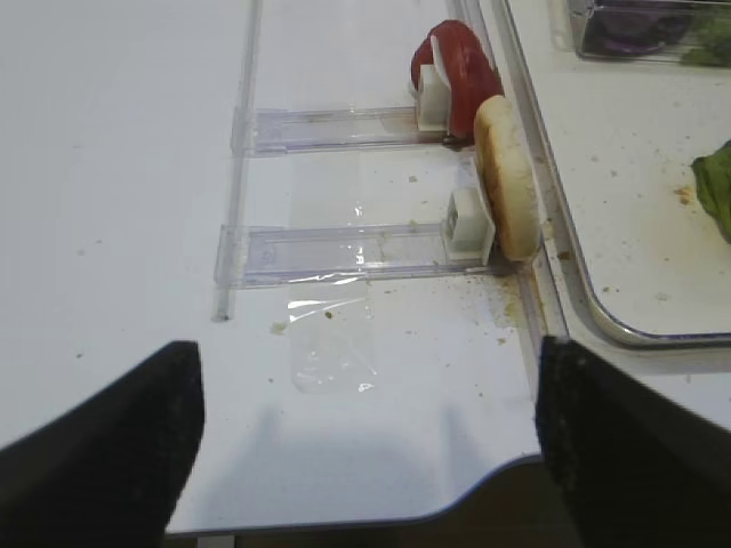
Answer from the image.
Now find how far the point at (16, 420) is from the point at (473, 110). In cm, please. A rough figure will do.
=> about 30 cm
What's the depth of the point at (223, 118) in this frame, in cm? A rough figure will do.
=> about 39 cm
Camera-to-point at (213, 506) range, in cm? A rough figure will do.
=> about 25 cm
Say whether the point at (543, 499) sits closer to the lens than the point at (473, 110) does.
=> yep
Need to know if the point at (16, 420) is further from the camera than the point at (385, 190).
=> nope
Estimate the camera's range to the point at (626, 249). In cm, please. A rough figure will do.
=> about 32 cm
